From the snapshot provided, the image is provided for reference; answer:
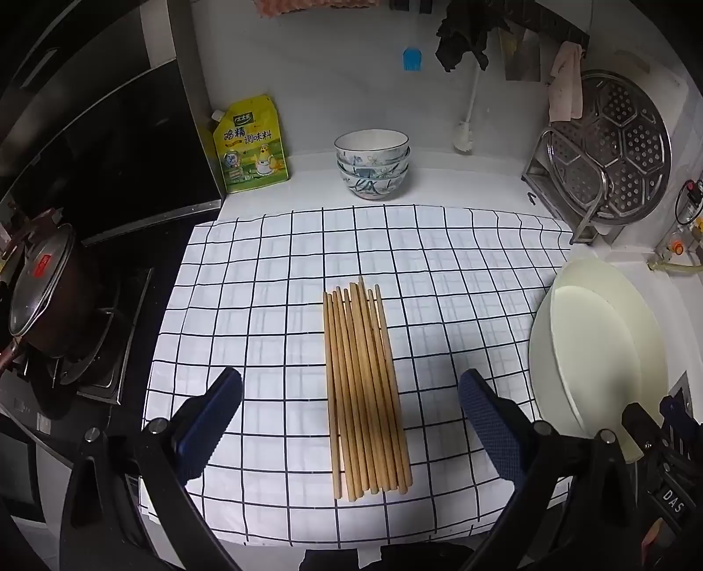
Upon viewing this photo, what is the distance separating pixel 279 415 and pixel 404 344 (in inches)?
6.20

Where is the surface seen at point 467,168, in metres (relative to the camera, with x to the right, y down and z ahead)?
(0.254, -0.273, 0.500)

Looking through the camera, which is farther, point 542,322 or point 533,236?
point 533,236

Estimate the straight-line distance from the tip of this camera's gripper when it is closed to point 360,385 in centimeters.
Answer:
15.1

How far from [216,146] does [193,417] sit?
0.489 metres

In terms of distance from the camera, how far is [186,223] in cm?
42.4

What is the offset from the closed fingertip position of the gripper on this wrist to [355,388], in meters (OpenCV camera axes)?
(0.005, 0.062, 0.138)

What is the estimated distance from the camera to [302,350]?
29.3 centimetres

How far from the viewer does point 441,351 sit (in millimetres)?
291

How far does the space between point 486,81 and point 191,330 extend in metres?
0.635

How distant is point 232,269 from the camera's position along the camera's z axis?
1.161 ft

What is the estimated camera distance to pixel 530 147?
448 millimetres

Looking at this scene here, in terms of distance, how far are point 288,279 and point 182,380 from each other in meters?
0.189

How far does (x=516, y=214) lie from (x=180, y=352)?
54.9 cm

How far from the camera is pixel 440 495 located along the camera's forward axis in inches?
7.96

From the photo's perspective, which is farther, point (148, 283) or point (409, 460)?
point (148, 283)

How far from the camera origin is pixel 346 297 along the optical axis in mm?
328

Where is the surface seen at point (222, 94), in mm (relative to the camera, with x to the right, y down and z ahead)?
(-224, -351, 333)

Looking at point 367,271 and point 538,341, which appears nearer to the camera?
point 538,341

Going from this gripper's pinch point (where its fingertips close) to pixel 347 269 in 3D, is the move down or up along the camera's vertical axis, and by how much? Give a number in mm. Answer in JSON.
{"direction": "up", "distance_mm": 68}

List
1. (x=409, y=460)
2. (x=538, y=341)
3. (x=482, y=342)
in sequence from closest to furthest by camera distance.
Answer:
(x=409, y=460), (x=538, y=341), (x=482, y=342)

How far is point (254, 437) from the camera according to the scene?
0.238 m

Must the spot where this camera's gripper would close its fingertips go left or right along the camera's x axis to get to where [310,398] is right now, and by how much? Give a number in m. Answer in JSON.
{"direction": "left", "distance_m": 0.041}

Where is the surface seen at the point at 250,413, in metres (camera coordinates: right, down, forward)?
(-0.107, 0.126, 0.252)

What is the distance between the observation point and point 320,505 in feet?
0.657

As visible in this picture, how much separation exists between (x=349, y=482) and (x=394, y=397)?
0.331 feet

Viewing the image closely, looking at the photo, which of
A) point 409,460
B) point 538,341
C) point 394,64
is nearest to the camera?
point 409,460
